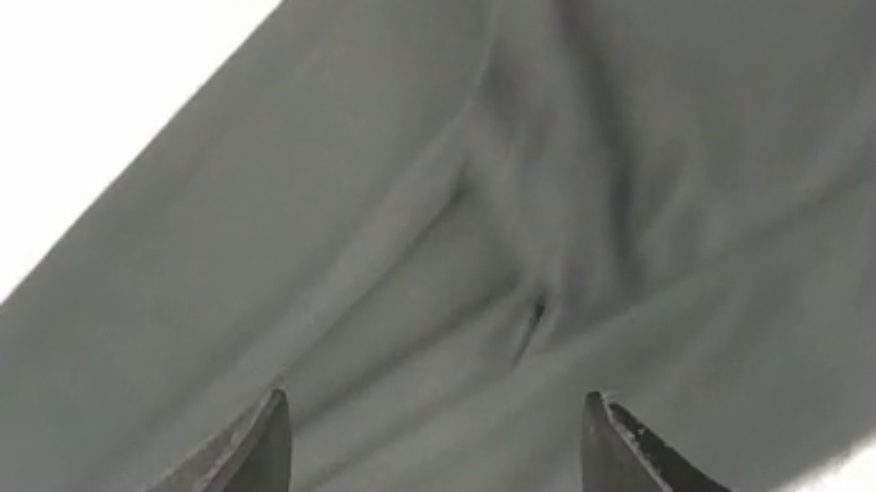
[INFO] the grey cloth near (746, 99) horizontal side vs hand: Right
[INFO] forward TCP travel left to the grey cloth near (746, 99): 0.136 metres
